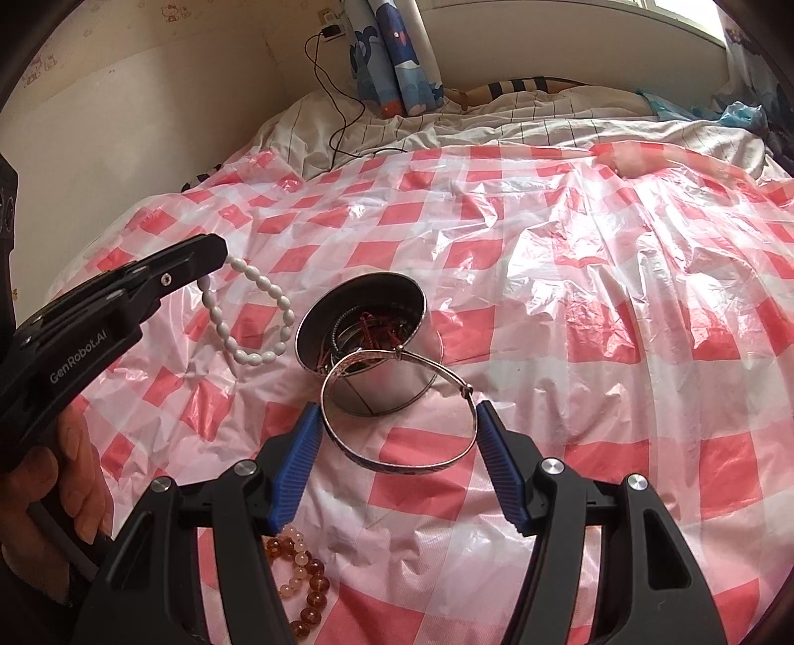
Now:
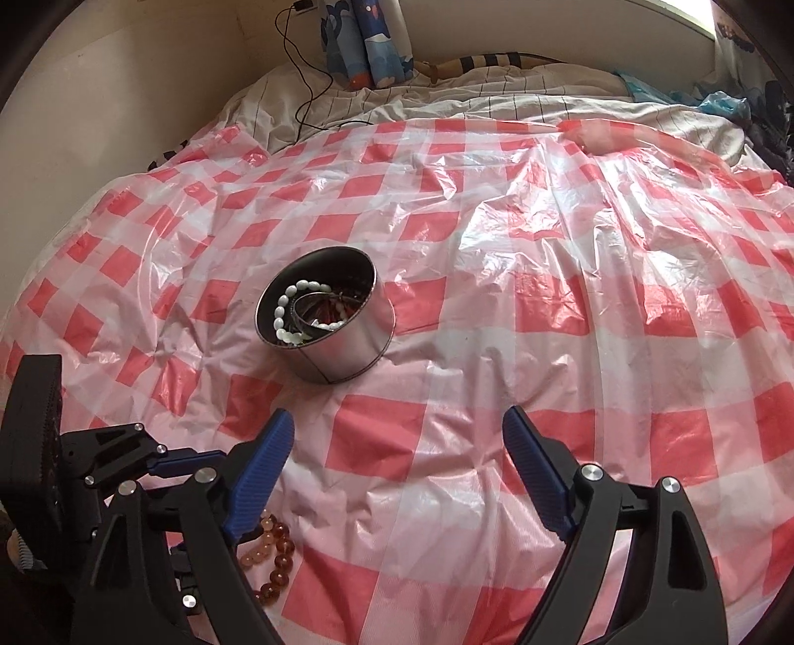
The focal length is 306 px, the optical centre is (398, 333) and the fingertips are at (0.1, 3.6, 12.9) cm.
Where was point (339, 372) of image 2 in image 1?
[384, 403]
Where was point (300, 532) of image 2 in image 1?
[337, 570]
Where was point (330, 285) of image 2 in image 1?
[372, 313]
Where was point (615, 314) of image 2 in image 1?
[663, 340]
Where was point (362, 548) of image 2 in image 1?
[407, 589]
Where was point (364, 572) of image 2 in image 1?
[408, 613]
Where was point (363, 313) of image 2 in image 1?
[412, 341]
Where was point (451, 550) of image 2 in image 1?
[503, 590]
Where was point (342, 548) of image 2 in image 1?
[384, 588]
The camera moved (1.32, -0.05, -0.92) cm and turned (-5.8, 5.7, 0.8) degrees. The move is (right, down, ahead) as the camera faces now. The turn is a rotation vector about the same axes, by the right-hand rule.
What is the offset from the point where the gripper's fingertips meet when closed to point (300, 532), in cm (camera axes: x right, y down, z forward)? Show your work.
Match in image 1: (337, 570)
Lens distortion: too large to triangulate
Depth by eye ≈ 15.0 cm
Right of the camera ≈ -6.0 cm
Down from the camera ≈ 12.2 cm
Offset = (right, down, depth) − fingertips = (-6.0, 12.2, 15.0) − (0.1, 3.6, 12.9) = (-6.1, 8.6, 2.1) cm
Would closing now pinch that exact spot? no
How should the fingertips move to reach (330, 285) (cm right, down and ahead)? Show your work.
Match in image 1: (372, 313)
Lens distortion: too large to triangulate
Depth by eye ≈ 24.8 cm
Right of the camera ≈ -5.7 cm
Down from the camera ≈ -4.0 cm
Offset = (right, down, depth) − fingertips = (-5.7, -4.0, 24.8) − (0.1, 3.6, 12.9) = (-5.8, -7.6, 11.9) cm
Would closing now pinch that exact spot? no
